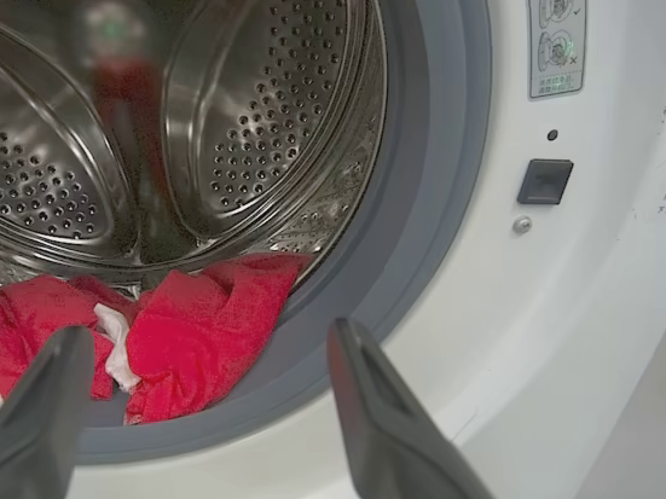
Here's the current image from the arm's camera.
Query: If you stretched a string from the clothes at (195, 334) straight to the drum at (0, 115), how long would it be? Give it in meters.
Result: Approximately 0.386 m
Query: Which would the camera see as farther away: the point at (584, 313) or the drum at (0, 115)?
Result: The drum at (0, 115)
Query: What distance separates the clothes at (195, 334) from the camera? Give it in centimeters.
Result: Approximately 33.6 cm
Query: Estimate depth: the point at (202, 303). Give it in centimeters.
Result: Approximately 36.0 cm
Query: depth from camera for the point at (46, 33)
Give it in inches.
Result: Approximately 20.8 in
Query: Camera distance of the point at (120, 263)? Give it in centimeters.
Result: Approximately 66.9 cm
